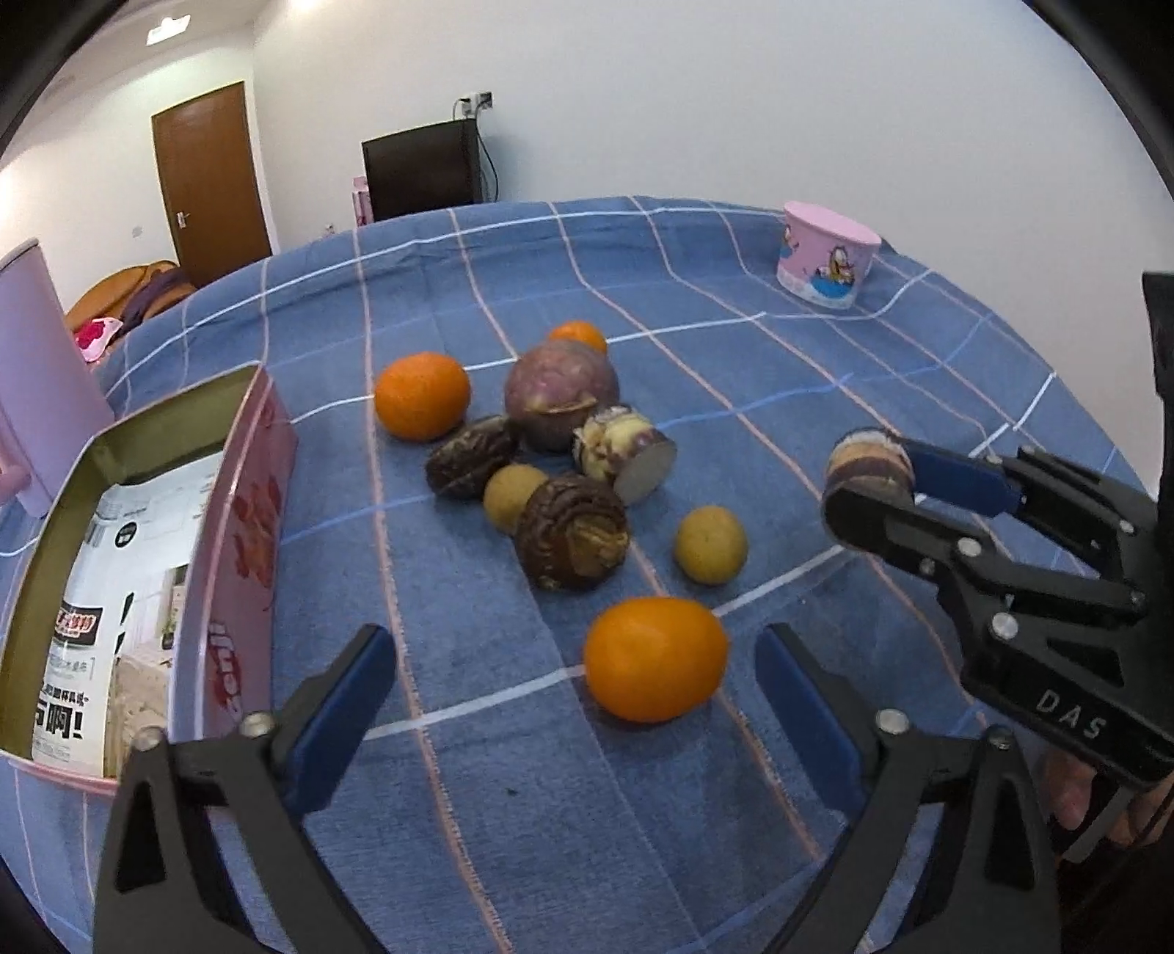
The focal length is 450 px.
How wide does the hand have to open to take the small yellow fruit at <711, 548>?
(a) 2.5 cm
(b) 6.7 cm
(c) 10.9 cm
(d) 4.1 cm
a
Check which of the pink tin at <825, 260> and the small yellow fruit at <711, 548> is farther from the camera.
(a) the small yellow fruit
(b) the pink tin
b
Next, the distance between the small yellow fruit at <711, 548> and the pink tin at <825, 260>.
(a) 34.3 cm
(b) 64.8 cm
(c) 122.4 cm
a
